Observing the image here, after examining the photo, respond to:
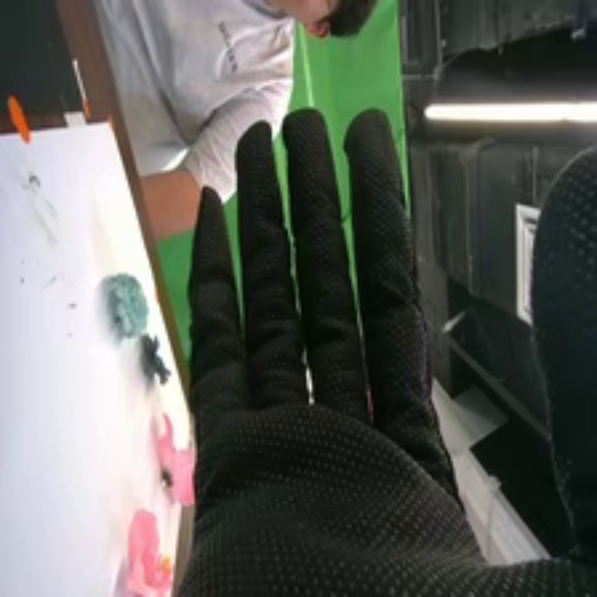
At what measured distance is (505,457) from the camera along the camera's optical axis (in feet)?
7.822

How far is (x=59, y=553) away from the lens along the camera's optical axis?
19.1cm

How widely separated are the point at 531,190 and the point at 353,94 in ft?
3.853

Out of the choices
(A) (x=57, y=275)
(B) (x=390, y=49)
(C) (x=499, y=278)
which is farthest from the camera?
(C) (x=499, y=278)

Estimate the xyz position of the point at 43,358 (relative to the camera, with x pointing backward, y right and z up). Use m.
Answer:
(-0.208, -0.179, -0.024)

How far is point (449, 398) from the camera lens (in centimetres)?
282.9

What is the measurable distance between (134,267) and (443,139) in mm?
2380

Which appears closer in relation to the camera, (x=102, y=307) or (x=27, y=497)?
(x=27, y=497)

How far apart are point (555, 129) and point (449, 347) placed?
4.493 ft

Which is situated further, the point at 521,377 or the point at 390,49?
the point at 521,377

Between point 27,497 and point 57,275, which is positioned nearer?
point 27,497

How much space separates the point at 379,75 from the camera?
135.1cm

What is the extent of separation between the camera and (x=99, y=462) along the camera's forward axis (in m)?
0.245

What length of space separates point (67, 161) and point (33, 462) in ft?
0.541

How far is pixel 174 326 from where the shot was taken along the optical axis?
49.4 centimetres

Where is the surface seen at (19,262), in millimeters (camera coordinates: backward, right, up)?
(-202, -190, 13)

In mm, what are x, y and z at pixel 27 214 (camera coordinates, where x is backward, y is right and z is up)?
(-217, -198, 33)

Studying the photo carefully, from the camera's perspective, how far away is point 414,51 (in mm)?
2401

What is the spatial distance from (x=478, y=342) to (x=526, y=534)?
809mm

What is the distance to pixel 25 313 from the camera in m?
0.199

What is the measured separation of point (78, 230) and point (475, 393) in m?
3.133

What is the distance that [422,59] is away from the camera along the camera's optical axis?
2349mm

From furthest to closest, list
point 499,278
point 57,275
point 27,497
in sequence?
point 499,278, point 57,275, point 27,497
